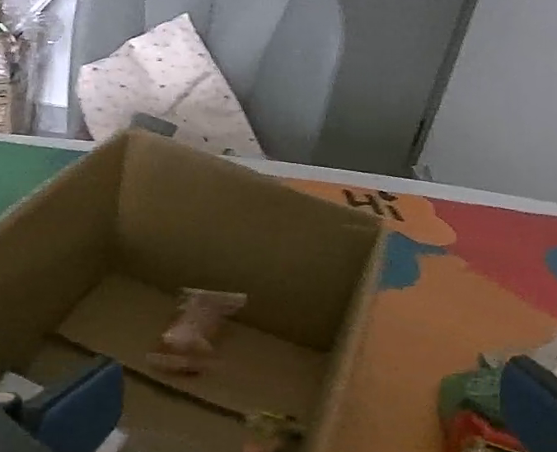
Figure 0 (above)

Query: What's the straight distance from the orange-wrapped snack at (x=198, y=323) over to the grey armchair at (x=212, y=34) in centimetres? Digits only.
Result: 84.9
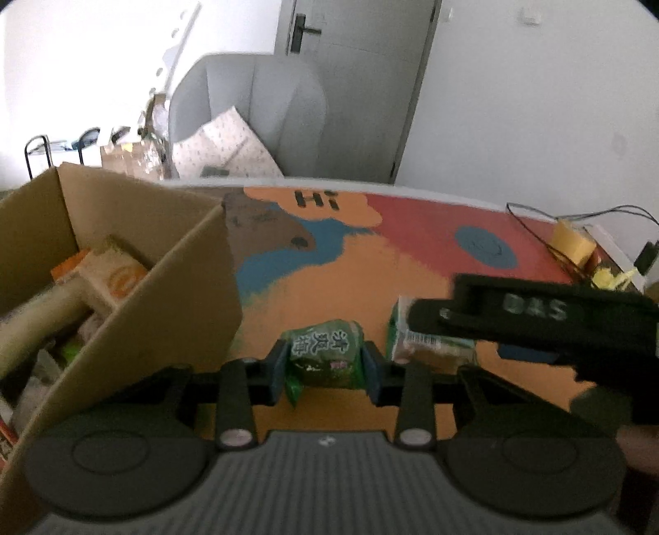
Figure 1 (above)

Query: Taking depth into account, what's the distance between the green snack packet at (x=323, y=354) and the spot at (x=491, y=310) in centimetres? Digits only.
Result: 7.4
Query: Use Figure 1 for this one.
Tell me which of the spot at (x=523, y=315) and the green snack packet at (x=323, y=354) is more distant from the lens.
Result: green snack packet at (x=323, y=354)
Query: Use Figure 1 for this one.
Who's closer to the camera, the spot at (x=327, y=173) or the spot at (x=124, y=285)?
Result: spot at (x=124, y=285)
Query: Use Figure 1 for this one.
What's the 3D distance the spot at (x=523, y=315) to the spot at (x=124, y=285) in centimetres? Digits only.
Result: 18.5
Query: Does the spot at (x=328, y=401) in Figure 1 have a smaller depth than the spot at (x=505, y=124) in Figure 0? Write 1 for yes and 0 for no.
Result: 1
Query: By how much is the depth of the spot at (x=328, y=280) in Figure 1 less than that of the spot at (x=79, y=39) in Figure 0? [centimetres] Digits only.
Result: 69.0
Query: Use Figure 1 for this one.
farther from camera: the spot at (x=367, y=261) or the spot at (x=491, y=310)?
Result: spot at (x=367, y=261)
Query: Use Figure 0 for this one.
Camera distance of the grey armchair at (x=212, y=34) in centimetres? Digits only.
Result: 106.5
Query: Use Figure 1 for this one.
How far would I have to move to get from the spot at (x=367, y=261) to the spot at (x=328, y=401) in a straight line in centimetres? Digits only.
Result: 14.7
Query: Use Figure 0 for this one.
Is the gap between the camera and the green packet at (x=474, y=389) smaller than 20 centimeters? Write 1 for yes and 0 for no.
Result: 0
